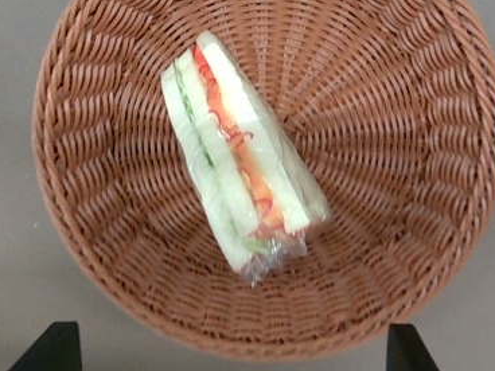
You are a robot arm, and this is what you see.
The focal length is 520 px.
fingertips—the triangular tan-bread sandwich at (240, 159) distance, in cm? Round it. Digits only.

13

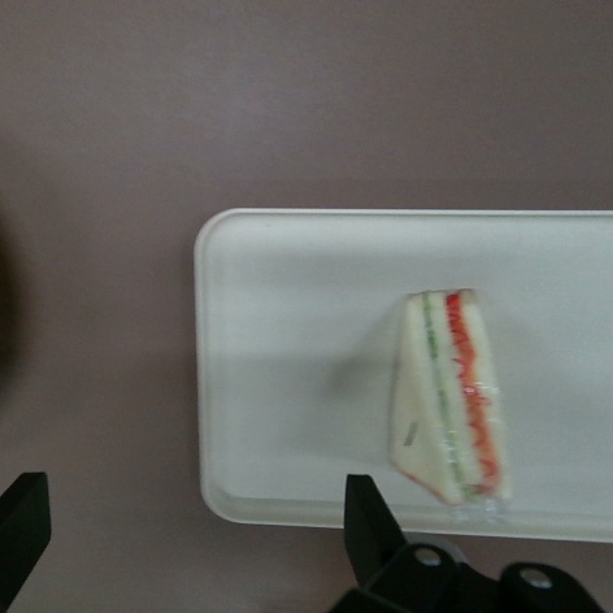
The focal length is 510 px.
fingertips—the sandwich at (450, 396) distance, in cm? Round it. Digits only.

22

